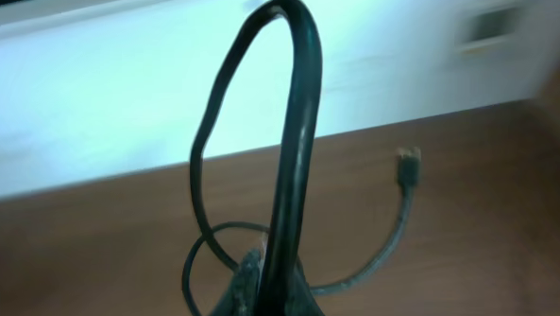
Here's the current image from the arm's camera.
Where along the depth axis is point [525, 151], counting from the camera in m? A rough figure will do.
0.64 metres

Work out whether point [471, 147] or point [324, 264] is the more distant one.
Point [471, 147]

Find out if point [535, 252] is farther than 0.24 metres from the camera
Yep

How far from the camera would you say point [156, 189] is in m? A rough figure will do.
0.70 metres

Point [535, 252] and point [166, 103]: distance in m? A rough figure will do.
0.70 metres

Find the depth of point [166, 103]. I need it in m. A rough figure will do.
0.61 metres

How far into the scene is point [463, 167], counting from the camera in m? A rough figure will do.
0.63 metres

what's the real distance point [463, 167] to point [156, 189]
I need it in m. A rough figure will do.
0.67 metres

